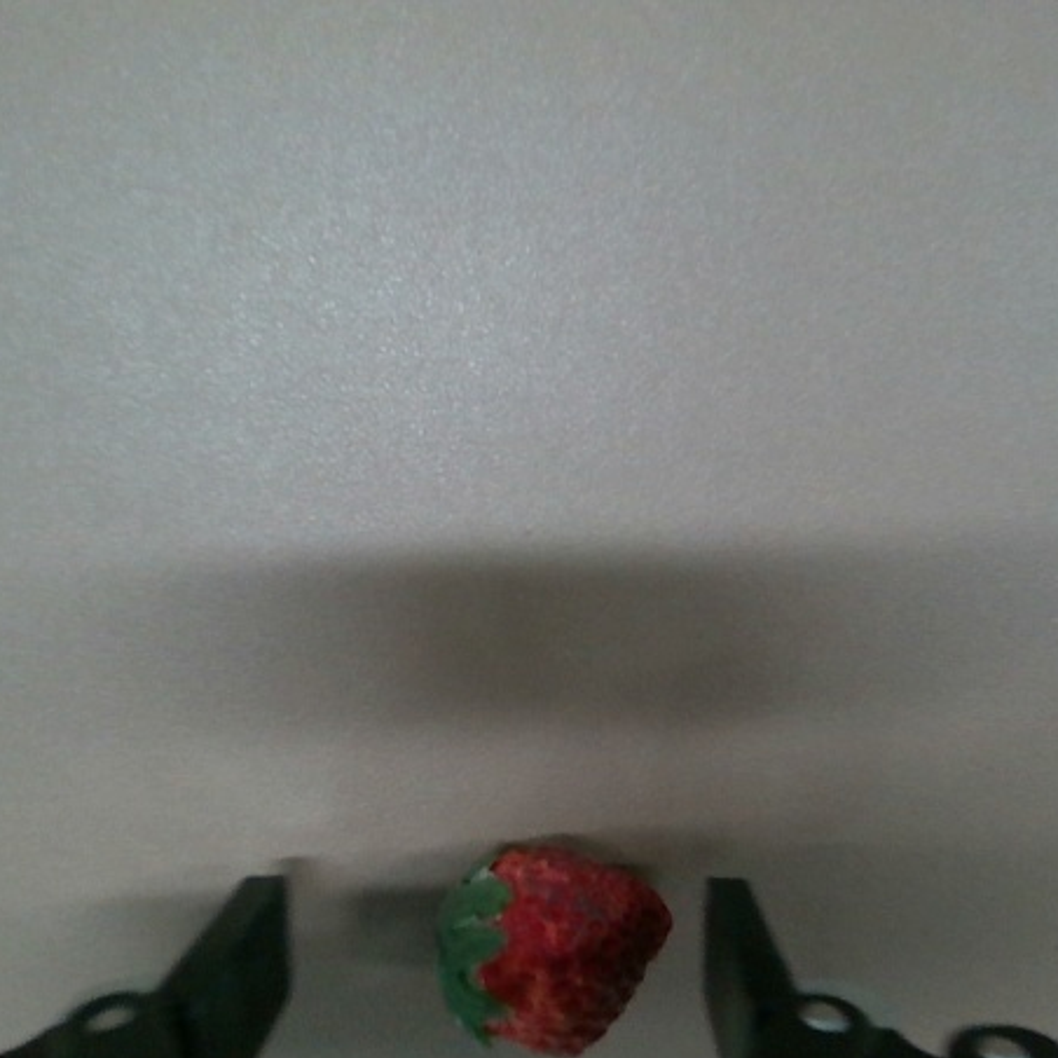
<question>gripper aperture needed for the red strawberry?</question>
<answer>3.3 cm</answer>
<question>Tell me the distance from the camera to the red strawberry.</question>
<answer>14.0 cm</answer>
